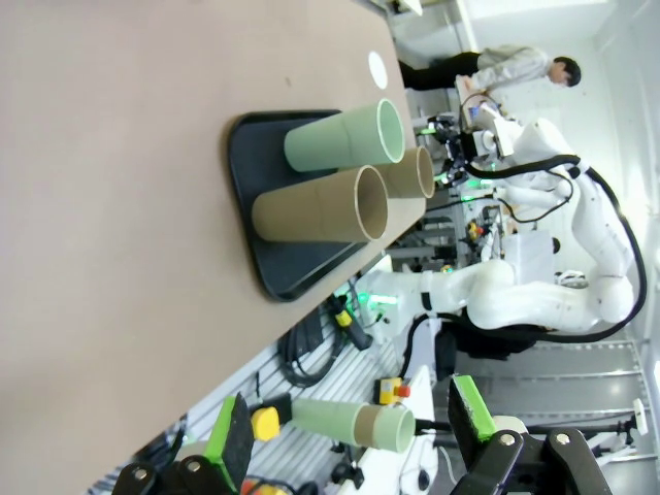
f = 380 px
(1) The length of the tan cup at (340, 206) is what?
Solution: 169 mm or so.
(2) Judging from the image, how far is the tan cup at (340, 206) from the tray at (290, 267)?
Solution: It's about 176 mm.
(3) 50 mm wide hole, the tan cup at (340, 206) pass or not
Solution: No.
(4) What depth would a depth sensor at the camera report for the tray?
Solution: 539 mm.
